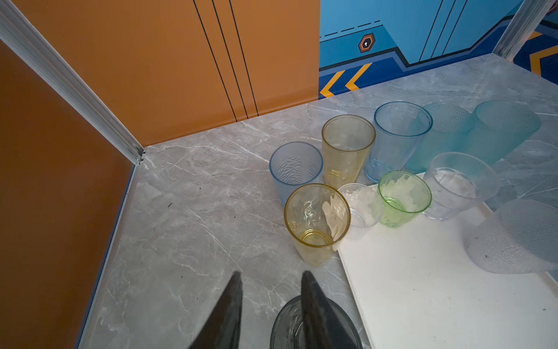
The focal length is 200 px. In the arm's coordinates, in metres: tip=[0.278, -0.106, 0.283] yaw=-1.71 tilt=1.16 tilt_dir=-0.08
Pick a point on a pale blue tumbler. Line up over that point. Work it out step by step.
Pale blue tumbler: pixel (402, 120)
Spot straight below the gripper: (288, 315)
Offset right in the picture ≈ 0.223 m
Offset up in the picture ≈ 0.273 m
Picture right, in the arm's axes = (cos(yaw), sin(yaw)) = (cos(-1.71), sin(-1.71)) = (-0.139, -0.990)
Picture up, in the arm's axes = (-sin(yaw), cos(yaw)) = (0.990, -0.139)
Move = offset right × picture right + offset up × picture up = 0.223 × (-0.139, -0.990) + 0.273 × (0.990, -0.139) = (0.239, -0.259) m
New position = tip + move = (0.278, -0.106) + (0.239, -0.259) = (0.517, -0.365) m
Distance to move = √(0.239² + (-0.259)²) = 0.352 m
Lined up before the move (within 0.02 m)? 0.352 ≥ 0.02, so no
